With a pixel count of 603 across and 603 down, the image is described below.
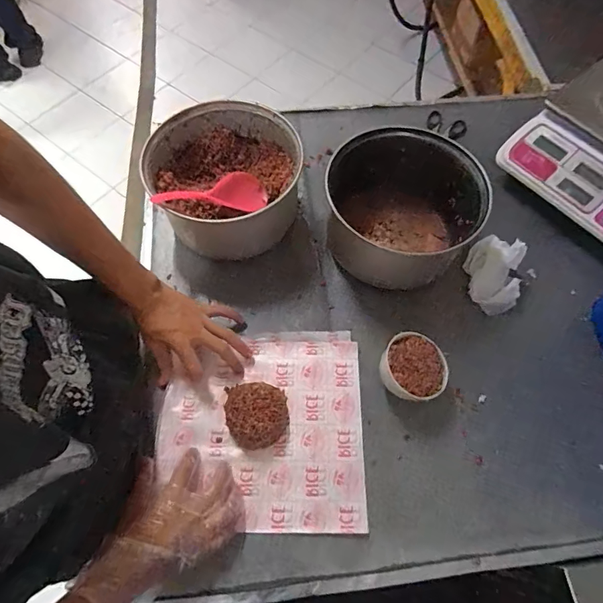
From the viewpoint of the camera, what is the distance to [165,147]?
651 mm

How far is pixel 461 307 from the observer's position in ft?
2.09

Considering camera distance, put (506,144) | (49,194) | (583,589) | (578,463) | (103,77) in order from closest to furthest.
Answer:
(49,194)
(583,589)
(578,463)
(506,144)
(103,77)

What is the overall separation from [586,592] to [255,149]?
0.75m

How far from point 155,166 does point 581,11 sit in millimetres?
1176

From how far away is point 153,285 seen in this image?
0.56 m

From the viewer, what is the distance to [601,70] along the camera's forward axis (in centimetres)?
74.3

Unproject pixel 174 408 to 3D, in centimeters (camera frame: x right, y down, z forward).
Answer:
(-17.5, 14.8, 57.5)

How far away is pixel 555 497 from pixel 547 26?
1.23 metres

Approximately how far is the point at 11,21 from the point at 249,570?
8.594ft

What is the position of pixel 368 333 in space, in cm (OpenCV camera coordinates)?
(9.9, 4.8, 61.8)

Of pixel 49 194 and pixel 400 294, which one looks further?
pixel 400 294

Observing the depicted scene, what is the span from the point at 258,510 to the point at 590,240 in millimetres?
644

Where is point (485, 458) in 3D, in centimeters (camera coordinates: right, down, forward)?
(24.4, 20.8, 55.1)

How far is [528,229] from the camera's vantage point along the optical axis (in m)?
0.72

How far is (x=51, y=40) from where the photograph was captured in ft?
7.05

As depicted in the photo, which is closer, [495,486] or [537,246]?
[495,486]

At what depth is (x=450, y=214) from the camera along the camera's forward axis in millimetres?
698

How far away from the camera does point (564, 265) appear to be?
691mm

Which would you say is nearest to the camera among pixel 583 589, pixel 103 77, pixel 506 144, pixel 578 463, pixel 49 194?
pixel 49 194

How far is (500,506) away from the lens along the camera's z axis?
1.718 ft

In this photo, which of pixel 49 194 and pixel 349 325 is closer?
pixel 49 194

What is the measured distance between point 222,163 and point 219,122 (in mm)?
66
